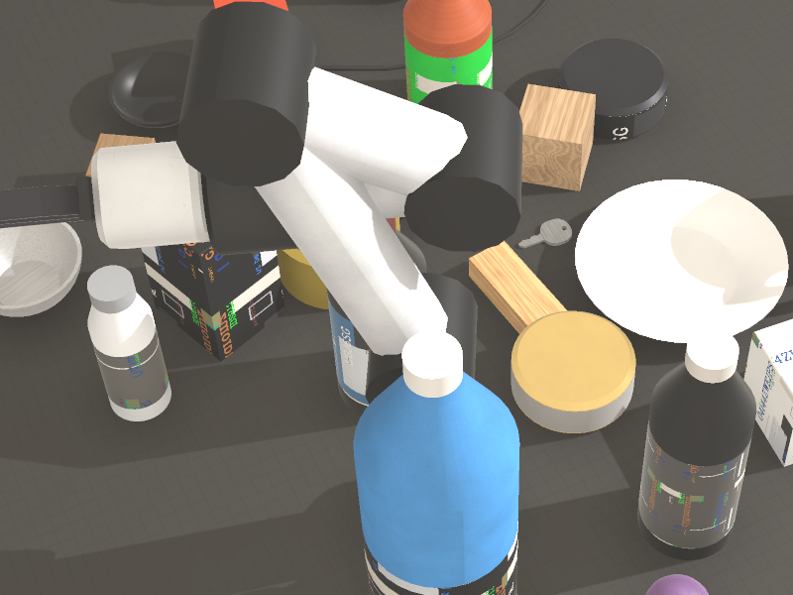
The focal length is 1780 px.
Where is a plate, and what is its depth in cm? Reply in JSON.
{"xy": [681, 260], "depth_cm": 130.2}
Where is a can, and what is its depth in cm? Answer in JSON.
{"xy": [572, 372], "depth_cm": 120.6}
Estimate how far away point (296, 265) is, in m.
1.27
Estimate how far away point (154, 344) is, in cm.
119.3
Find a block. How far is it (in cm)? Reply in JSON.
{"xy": [511, 286], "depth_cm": 127.3}
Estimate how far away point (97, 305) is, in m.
1.15
